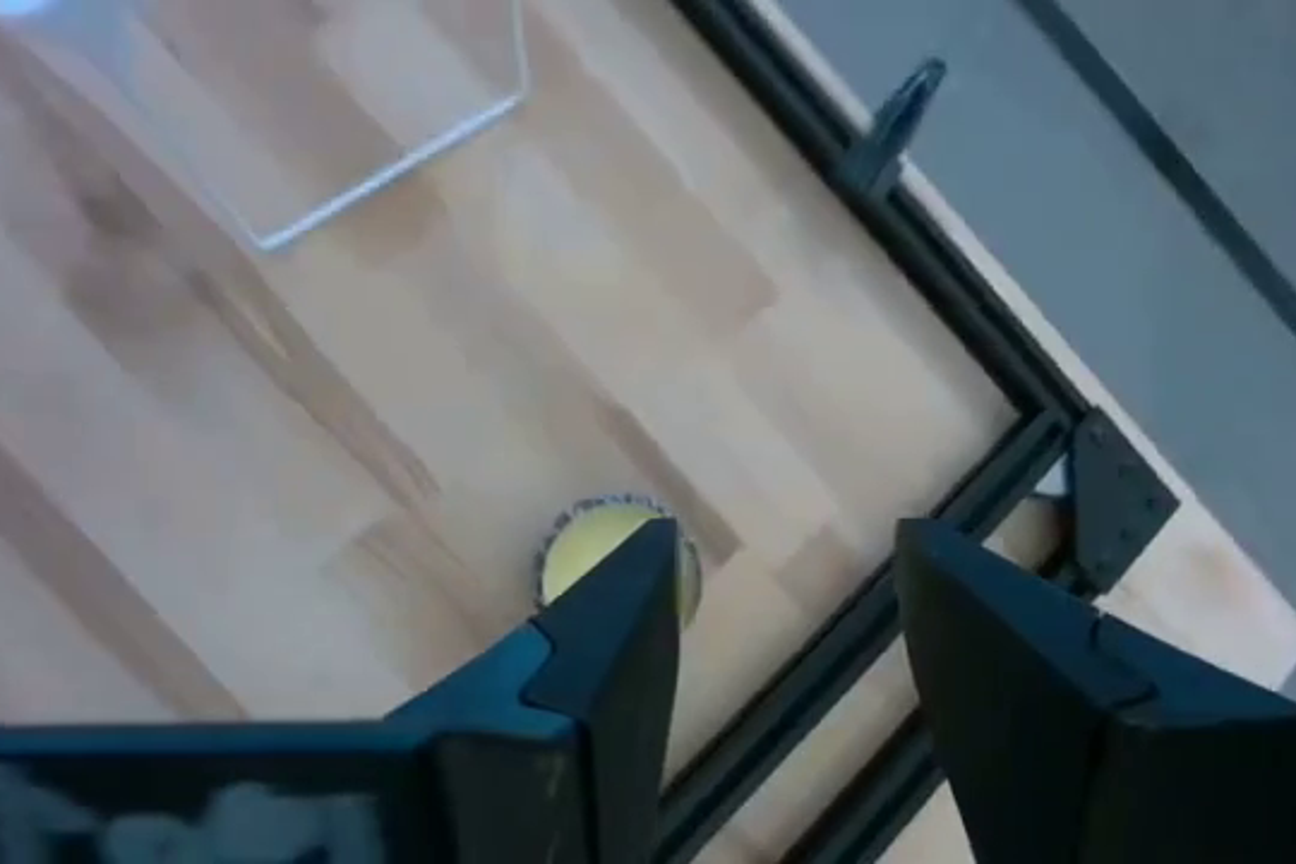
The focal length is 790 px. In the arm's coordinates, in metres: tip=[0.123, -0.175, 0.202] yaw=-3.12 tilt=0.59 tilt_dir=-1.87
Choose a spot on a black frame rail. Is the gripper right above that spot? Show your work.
Black frame rail: pixel (1122, 502)
Going straight down, the gripper lands at: (646, 576)
Gap right in the image ≈ 0.206 m
Gap up in the image ≈ 0.033 m
Image right, in the arm's axes = (cos(yaw), sin(yaw)) = (cos(-3.12), sin(-3.12)) = (-1.000, -0.022)
Image up, in the arm's axes = (-sin(yaw), cos(yaw)) = (0.022, -1.000)
Move = gap right · image right + gap up · image up = 0.206 · (-1.000, -0.022) + 0.033 · (0.022, -1.000) = (-0.205, -0.038) m
New position = tip + move = (0.123, -0.175) + (-0.205, -0.038) = (-0.082, -0.213) m
Length of the move = √((-0.205)² + (-0.038)²) = 0.208 m
Lined up (within 0.02 m)? 0.208 ≥ 0.02, so no
